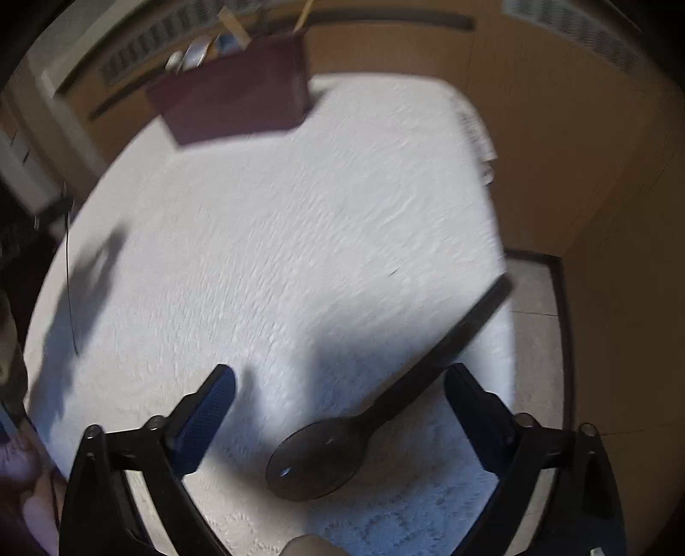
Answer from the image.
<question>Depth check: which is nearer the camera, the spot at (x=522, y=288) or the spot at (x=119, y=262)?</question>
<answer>the spot at (x=119, y=262)</answer>
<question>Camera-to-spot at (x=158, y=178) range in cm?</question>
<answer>24.3 centimeters</answer>
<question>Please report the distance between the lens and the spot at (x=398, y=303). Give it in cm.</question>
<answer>14.5 centimeters</answer>
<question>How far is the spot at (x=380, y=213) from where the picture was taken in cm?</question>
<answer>17.4 centimeters</answer>
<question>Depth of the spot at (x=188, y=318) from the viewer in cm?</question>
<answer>15.4 centimeters</answer>
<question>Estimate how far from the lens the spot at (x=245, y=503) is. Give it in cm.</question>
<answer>10.1 centimeters</answer>
